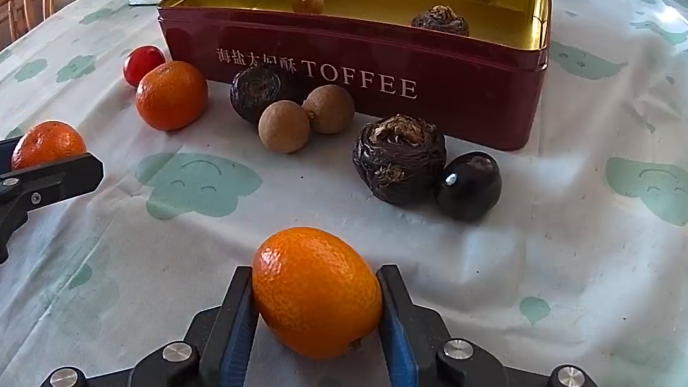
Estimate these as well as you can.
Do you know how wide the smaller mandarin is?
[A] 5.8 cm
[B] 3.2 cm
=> [B]
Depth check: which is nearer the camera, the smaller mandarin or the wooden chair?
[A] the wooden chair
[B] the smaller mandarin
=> [B]
